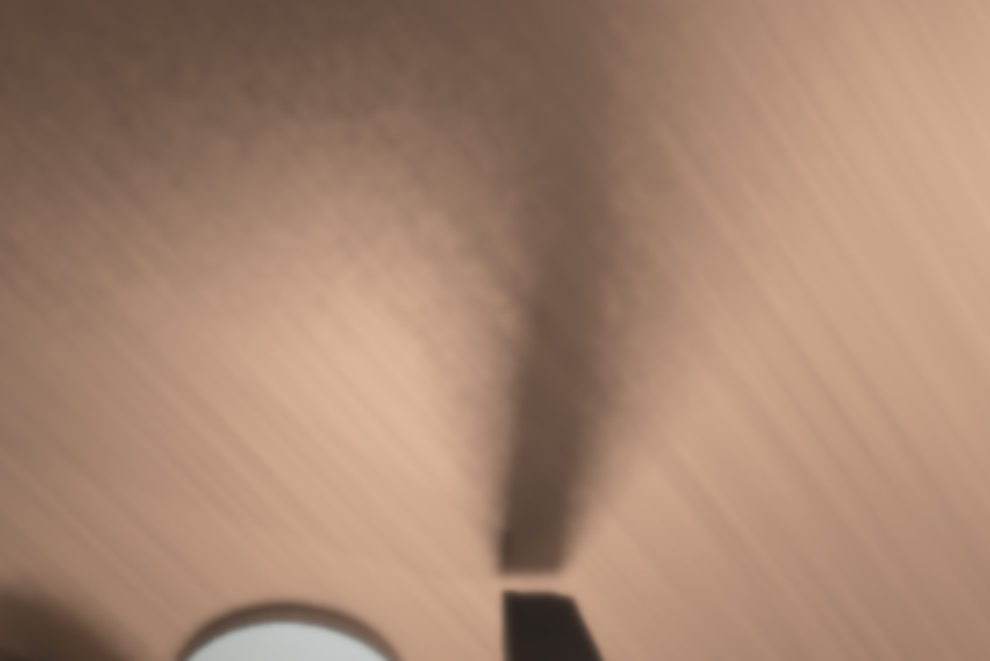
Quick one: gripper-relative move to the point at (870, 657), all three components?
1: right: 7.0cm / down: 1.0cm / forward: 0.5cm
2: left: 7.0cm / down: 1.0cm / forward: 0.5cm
1
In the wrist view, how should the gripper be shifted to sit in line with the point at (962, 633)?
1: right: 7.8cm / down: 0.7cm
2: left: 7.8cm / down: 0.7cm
1
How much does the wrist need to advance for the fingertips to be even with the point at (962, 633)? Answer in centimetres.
0.6cm
